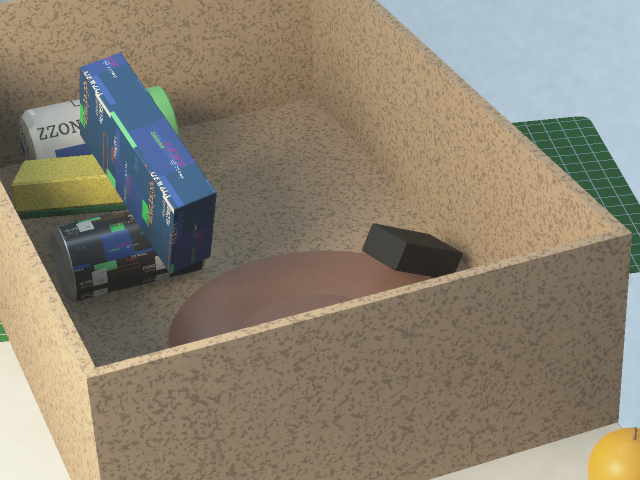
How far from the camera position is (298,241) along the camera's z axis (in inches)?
59.90

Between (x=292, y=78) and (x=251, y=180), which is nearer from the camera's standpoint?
(x=251, y=180)

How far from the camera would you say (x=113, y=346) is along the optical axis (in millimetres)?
1396

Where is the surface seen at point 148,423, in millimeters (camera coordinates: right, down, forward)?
(-113, 121, 1118)

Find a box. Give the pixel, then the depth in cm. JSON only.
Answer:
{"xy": [411, 251], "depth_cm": 140.7}

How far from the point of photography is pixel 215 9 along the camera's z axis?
166.1 centimetres

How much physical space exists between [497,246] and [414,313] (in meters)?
0.264

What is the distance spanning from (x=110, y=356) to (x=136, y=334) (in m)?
0.035

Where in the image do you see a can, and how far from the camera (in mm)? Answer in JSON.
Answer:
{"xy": [106, 256], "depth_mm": 1421}

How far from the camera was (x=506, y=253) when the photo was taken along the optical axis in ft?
4.570

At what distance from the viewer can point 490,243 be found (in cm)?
141.9

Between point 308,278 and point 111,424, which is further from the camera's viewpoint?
point 308,278

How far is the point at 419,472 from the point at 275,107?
0.601 metres

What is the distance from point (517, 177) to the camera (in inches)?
52.69

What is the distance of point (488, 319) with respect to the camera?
118.9 cm

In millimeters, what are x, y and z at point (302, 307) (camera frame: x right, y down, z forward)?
(-15, 57, 1426)

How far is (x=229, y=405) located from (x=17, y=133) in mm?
597

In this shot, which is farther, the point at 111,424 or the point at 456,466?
the point at 456,466

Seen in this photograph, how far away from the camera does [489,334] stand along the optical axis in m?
1.197
